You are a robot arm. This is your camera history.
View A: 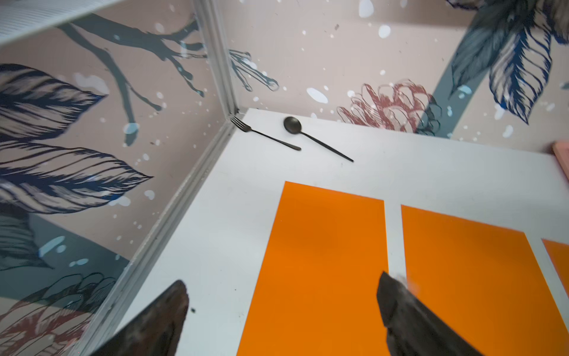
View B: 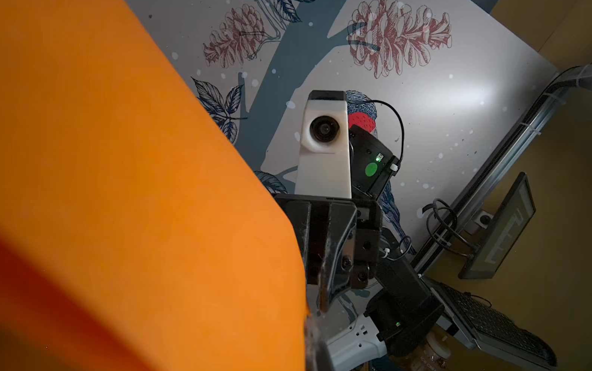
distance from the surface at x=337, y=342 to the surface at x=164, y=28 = 79 centimetres
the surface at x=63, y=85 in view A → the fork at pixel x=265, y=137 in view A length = 36 centimetres
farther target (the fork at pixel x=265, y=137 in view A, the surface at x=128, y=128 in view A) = the fork at pixel x=265, y=137 in view A
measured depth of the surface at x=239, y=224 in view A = 39 centimetres
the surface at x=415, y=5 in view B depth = 58 centimetres
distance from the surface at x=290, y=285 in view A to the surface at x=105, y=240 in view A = 33 centimetres
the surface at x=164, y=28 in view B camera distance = 65 centimetres
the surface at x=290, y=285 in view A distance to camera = 32 centimetres
